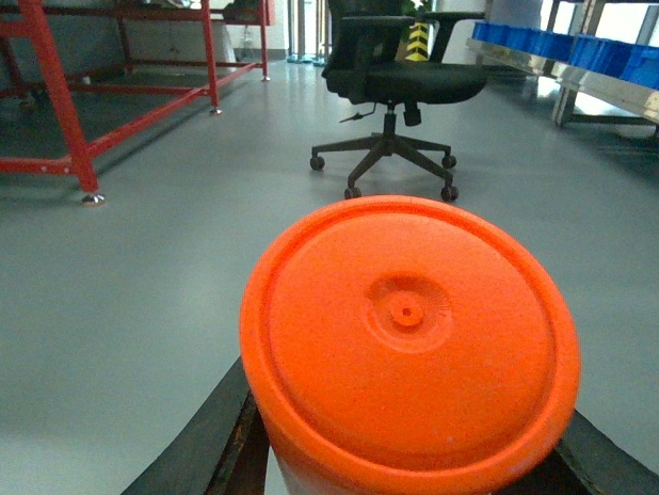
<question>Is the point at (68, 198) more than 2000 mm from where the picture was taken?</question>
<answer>nope</answer>
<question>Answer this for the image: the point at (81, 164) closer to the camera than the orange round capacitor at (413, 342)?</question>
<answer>nope</answer>
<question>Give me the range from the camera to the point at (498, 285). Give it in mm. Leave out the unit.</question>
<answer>64</answer>
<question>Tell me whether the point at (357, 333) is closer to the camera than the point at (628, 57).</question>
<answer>yep</answer>
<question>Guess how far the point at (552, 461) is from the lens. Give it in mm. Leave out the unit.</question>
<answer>66</answer>
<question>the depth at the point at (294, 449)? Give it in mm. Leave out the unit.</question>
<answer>61</answer>
